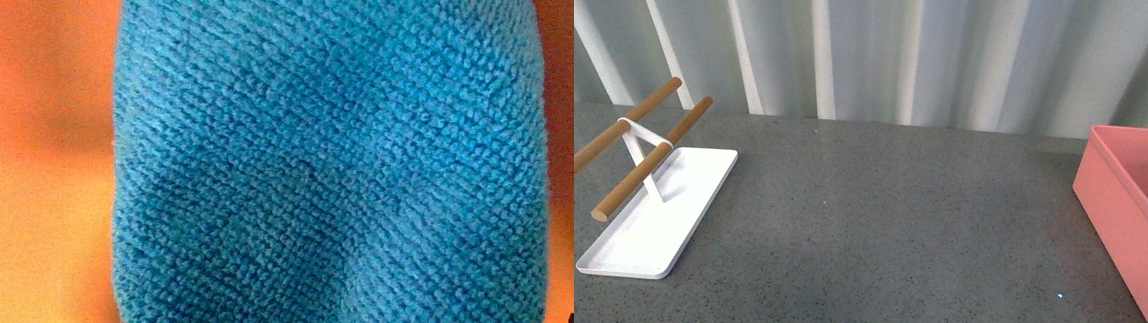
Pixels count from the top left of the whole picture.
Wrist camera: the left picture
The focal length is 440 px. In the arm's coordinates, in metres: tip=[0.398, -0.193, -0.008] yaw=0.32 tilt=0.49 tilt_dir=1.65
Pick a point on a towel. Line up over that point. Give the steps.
Towel: pixel (329, 216)
Going straight down, the gripper lands at: (374, 320)
Offset right in the image ≈ -0.013 m
Offset up in the image ≈ 0.024 m
Image right, in the arm's axes = (cos(yaw), sin(yaw)) = (cos(0.32), sin(0.32)) = (0.949, 0.315)
Image up, in the arm's axes = (-sin(yaw), cos(yaw)) = (-0.315, 0.949)
Move = offset right × image right + offset up × image up = -0.013 × (0.949, 0.315) + 0.024 × (-0.315, 0.949) = (-0.020, 0.019) m
Target = tip + move = (0.398, -0.193) + (-0.020, 0.019) = (0.378, -0.174) m
Length of the move = √((-0.020)² + 0.019²) = 0.028 m
Lined up already (within 0.02 m)? 0.028 ≥ 0.02, so no
